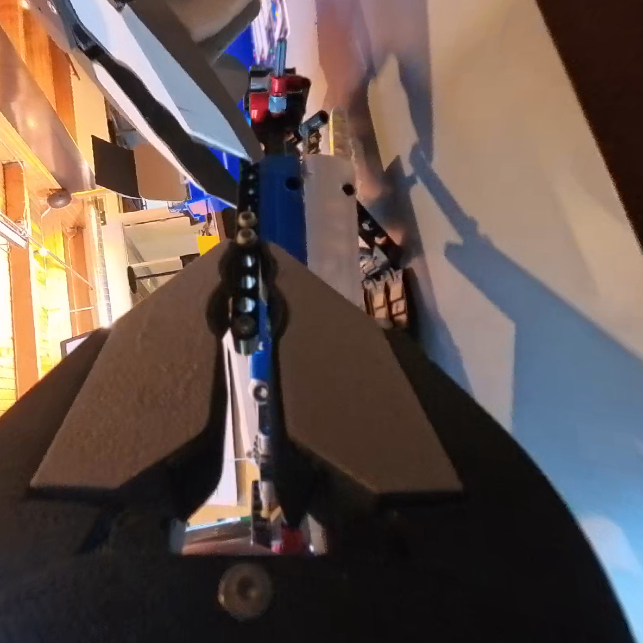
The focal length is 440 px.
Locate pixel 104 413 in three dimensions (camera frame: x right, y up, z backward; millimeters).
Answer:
(-39, -16, -72)

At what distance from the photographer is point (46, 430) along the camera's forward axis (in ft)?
0.221

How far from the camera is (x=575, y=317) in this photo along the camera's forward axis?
114 mm

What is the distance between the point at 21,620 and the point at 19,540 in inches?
0.50

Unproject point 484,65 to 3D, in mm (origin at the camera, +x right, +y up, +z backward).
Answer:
(42, 70, -122)

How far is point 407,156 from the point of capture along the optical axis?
0.173m

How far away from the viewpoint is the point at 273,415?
3.03 inches

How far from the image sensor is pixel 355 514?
6.8 centimetres

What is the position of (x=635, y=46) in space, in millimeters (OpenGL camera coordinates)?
(63, 58, -100)

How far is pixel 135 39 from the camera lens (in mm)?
129

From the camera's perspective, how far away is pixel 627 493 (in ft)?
0.369

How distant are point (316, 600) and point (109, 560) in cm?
2.5

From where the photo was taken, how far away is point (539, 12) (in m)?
0.102

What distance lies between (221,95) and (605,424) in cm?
14.2

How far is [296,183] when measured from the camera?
0.506 ft
